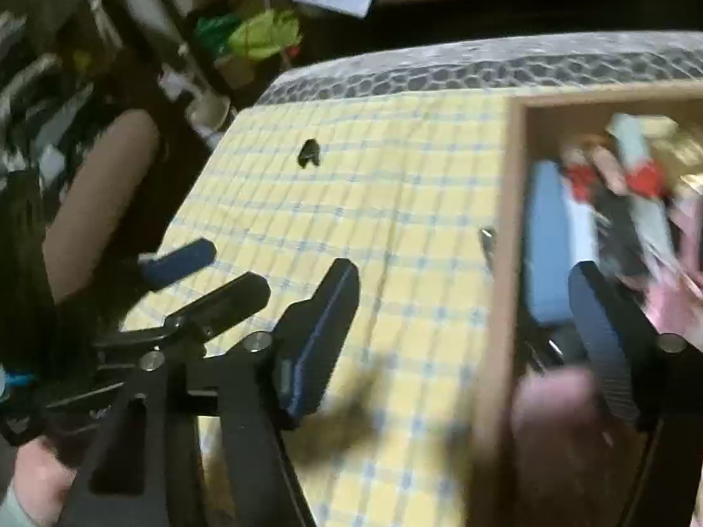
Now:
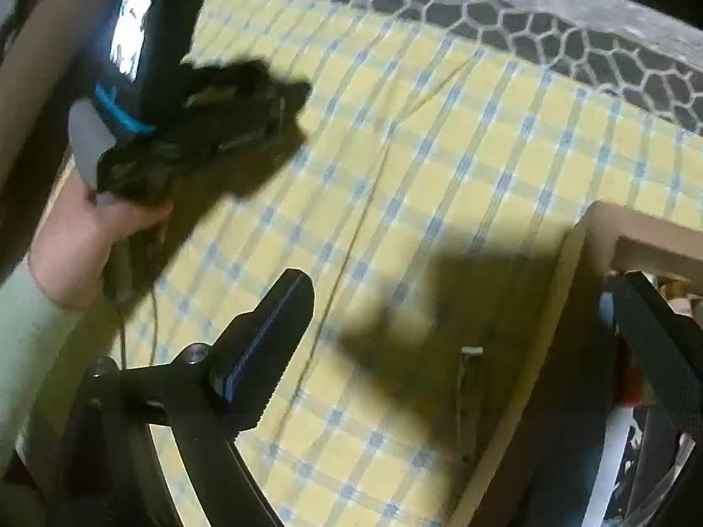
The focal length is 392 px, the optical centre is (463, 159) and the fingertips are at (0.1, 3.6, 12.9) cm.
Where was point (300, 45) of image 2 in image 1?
[332, 124]
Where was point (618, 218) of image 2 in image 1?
[522, 100]
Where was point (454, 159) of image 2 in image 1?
[445, 145]
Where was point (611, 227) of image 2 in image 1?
[517, 105]
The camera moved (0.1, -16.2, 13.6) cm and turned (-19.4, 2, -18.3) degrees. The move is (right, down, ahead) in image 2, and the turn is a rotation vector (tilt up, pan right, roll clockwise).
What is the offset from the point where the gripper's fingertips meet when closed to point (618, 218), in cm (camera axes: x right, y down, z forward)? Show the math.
In image 1: (522, 100)
Lens distortion: small
With the camera's turn undone = (522, 100) rotated by (19.4, -2, 18.3) degrees = (553, -23)
Parallax in y = -23 − 218 = -241 px
Pixels from centre = -23 − 159 = -182 px
Depth = (focal length × move down − pixels from centre × move ahead) / parallax = (392 × (-16.2) − (-182) × 13.6) / (-241) = (-6350.4 − (-2475.2)) / (-241) = -3875.2 / (-241) = 16.1 cm
Right of the camera ≈ 6.8 cm
Down from the camera ≈ 2.6 cm
Offset = (right, down, depth) − fingertips = (6.8, 2.6, 16.1) − (0.1, 3.6, 12.9) = (6.7, -1.0, 3.2) cm
Would closing now pinch that exact spot? no
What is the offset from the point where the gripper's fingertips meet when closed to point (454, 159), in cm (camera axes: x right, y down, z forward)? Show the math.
In image 1: (445, 145)
Lens distortion: small
With the camera's turn undone = (445, 145) rotated by (19.4, -2, 18.3) degrees = (458, -1)
Parallax in y = -1 − 159 = -160 px
Pixels from centre = -1 − 159 = -160 px
Depth = (focal length × move down − pixels from centre × move ahead) / parallax = (392 × (-16.2) − (-160) × 13.6) / (-160) = (-6350.4 − (-2176)) / (-160) = -4174.4 / (-160) = 26.1 cm
Right of the camera = (x − centre x) × depth / focal length = (454 − 463) × 26.1 / 392 = -0.6 cm
Down from the camera = (y − centre y) × depth / focal length = (159 − 159) × 26.1 / 392 = 0.0 cm
Offset = (right, down, depth) − fingertips = (-0.6, 0.0, 26.1) − (0.1, 3.6, 12.9) = (-0.7, -3.6, 13.2) cm
Would closing now pinch that exact spot? no
